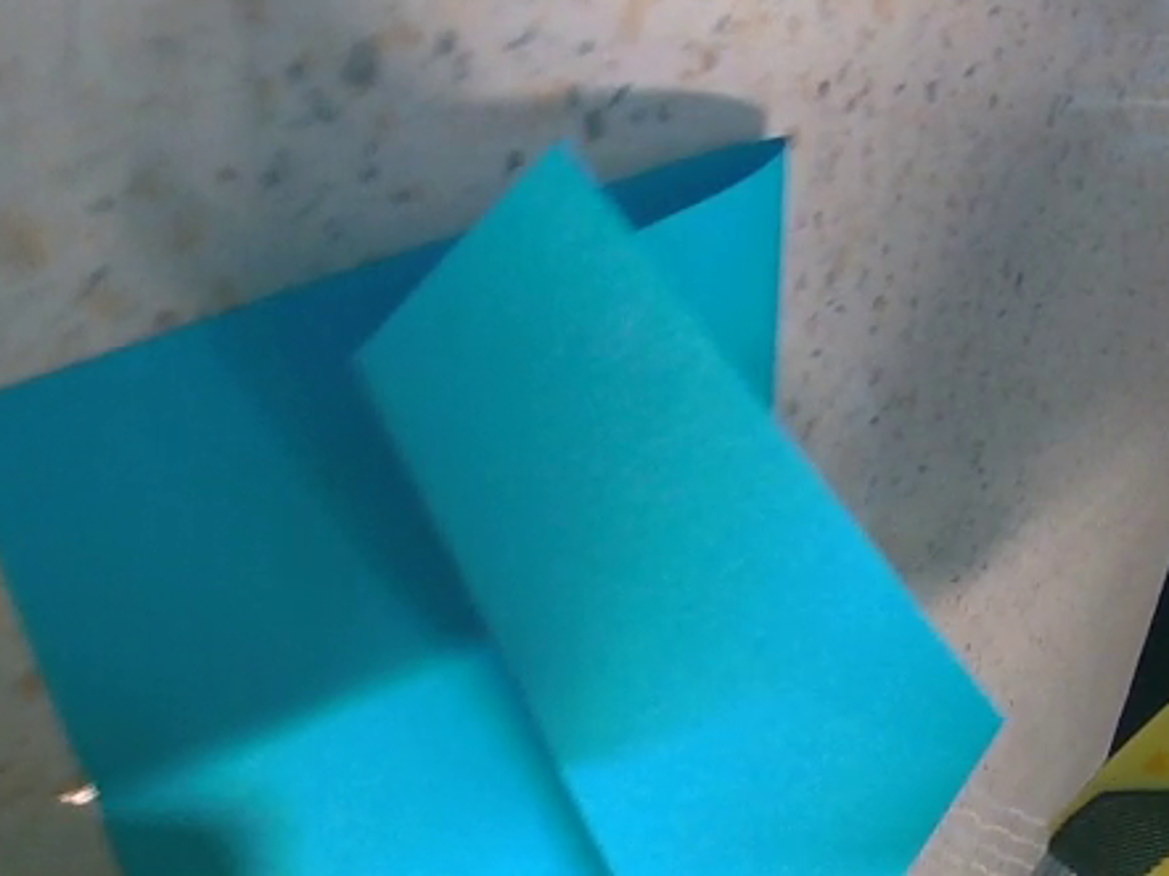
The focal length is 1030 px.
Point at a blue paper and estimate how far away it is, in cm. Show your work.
Position in the image: (300, 729)
Endpoints: (112, 834), (515, 695)
Size in pixels = √((515 − 112)² + (834 − 695)²) = 426 px
True size ≈ 3.8 cm
Depth = focal length × true size / size in pixels = 1030 × 3.8 / 426 = 9.2 cm
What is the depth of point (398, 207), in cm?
8.4
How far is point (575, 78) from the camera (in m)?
0.095
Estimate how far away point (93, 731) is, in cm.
7.7
